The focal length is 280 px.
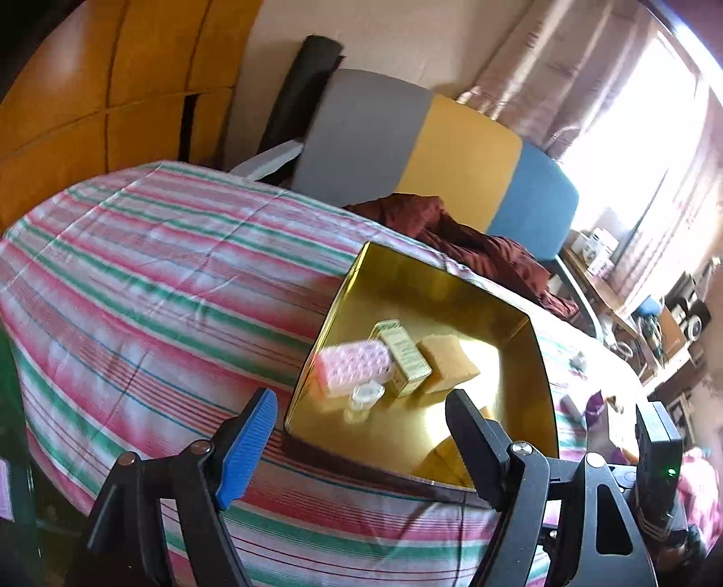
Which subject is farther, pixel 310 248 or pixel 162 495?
pixel 310 248

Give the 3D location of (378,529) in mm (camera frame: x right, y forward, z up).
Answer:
(15, 176, -174)

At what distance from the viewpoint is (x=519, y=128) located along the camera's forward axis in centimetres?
83.1

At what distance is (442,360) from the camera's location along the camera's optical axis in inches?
10.94

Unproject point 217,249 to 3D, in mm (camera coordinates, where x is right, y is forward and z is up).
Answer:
(-196, 341, 91)

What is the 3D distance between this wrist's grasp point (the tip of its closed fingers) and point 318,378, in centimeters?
12.3

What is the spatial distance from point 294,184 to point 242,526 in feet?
3.420

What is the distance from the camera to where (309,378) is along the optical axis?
0.255 m

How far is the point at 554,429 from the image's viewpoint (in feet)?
0.773

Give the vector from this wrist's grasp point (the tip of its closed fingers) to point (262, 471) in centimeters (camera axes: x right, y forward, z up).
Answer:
(-7.7, 5.6, -8.9)

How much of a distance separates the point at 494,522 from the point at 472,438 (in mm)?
224

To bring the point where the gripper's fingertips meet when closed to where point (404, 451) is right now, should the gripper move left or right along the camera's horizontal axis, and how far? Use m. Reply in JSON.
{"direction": "right", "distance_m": 0.042}

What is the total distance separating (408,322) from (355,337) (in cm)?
8.1

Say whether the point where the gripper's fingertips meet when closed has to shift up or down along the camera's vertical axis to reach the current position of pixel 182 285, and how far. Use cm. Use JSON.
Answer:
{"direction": "up", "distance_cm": 7.1}

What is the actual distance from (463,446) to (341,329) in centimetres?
23.2

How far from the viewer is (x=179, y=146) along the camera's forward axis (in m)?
0.761

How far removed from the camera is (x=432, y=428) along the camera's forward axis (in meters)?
0.259

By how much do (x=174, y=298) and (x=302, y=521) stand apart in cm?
26.6

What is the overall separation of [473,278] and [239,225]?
0.431 metres

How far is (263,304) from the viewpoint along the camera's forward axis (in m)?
0.306

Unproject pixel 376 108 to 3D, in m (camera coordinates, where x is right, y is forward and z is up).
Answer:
(0.058, 0.772, 0.728)

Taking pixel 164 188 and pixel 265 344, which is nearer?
pixel 265 344

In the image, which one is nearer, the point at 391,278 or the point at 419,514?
the point at 419,514

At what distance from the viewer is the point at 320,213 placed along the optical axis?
48.5cm

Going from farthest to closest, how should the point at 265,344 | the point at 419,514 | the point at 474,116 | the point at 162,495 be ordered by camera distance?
the point at 474,116 → the point at 265,344 → the point at 419,514 → the point at 162,495

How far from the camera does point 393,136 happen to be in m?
0.818

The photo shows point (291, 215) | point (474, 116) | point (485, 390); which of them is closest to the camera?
point (485, 390)
